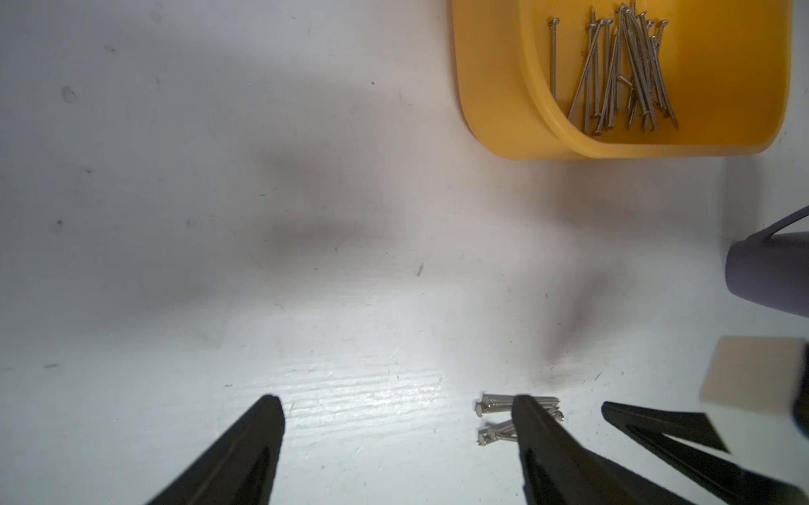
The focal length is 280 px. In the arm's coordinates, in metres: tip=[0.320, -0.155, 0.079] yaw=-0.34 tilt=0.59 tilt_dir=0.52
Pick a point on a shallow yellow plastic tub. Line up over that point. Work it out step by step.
Shallow yellow plastic tub: pixel (726, 48)
Where the gripper would land: (352, 340)
Offset right in the image ≈ 0.280 m
Offset up in the image ≈ 0.188 m
Image right, in the arm's axes = (cos(yaw), sin(yaw)) = (cos(-0.34), sin(-0.34)) = (0.943, -0.333)
Image up, in the arm's axes = (-sin(yaw), cos(yaw)) = (0.333, 0.943)
Move = offset right × image right + offset up × image up = 0.280 × (0.943, -0.333) + 0.188 × (0.333, 0.943) = (0.327, 0.084) m
Target = tip + move = (0.320, -0.155) + (0.327, 0.084) = (0.647, -0.071) m
Length of the move = √(0.327² + 0.084²) = 0.338 m
Lined up before moving (within 0.02 m)? 0.338 ≥ 0.02, so no
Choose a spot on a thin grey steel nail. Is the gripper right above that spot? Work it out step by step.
Thin grey steel nail: pixel (554, 22)
Where the gripper would land: (352, 340)
Offset right in the image ≈ 0.139 m
Offset up in the image ≈ 0.191 m
Image right, in the arm's axes = (cos(yaw), sin(yaw)) = (cos(-0.34), sin(-0.34)) = (0.943, -0.333)
Image up, in the arm's axes = (-sin(yaw), cos(yaw)) = (0.333, 0.943)
Move = offset right × image right + offset up × image up = 0.139 × (0.943, -0.333) + 0.191 × (0.333, 0.943) = (0.195, 0.134) m
Target = tip + move = (0.320, -0.155) + (0.195, 0.134) = (0.515, -0.021) m
Length of the move = √(0.195² + 0.134²) = 0.237 m
Lined up (within 0.02 m)? 0.237 ≥ 0.02, so no
